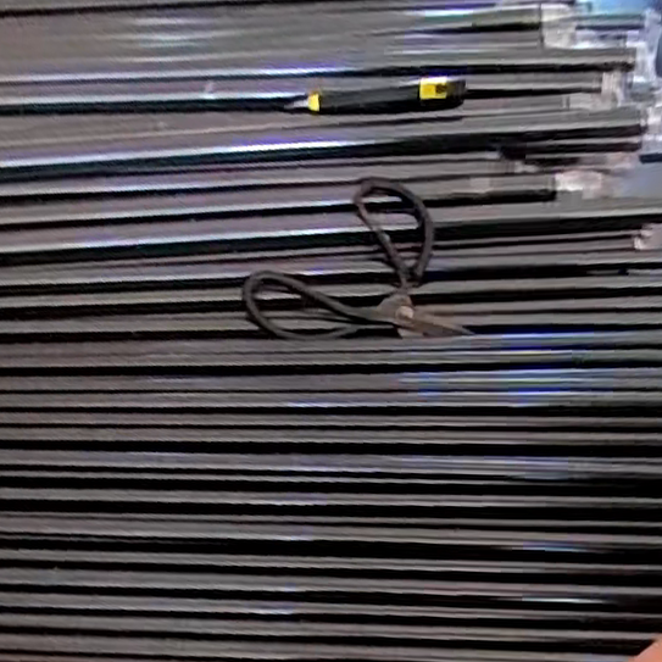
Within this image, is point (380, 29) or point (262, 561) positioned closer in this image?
point (262, 561)

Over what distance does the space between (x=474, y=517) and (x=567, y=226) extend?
11.86 inches

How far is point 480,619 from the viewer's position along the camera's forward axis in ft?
1.481

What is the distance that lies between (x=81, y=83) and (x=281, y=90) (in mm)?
171

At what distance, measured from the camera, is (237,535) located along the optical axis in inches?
18.51

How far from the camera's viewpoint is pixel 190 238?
65.4cm

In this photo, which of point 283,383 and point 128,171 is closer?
point 283,383

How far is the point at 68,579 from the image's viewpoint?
462 millimetres

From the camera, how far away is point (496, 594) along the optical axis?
0.457 metres

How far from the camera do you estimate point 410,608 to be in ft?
1.489

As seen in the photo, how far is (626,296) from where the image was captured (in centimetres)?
65.6

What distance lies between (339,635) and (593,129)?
0.508m

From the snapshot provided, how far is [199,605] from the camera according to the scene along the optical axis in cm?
45.5

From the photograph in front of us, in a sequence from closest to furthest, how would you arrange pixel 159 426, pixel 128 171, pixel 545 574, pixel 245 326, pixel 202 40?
pixel 545 574
pixel 159 426
pixel 245 326
pixel 128 171
pixel 202 40

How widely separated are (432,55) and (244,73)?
17.6 centimetres

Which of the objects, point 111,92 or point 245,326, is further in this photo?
point 111,92

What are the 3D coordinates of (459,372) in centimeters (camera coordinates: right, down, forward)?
(8.6, 2.8, 54.6)

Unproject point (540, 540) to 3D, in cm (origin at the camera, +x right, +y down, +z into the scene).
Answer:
(12.2, 12.2, 47.0)

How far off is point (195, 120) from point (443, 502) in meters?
0.405

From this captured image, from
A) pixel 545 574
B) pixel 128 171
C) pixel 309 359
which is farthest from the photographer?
pixel 128 171

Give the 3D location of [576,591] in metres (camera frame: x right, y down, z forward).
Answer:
(0.139, 0.148, 0.457)

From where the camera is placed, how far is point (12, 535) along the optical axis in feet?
1.555

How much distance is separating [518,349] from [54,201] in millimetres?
384
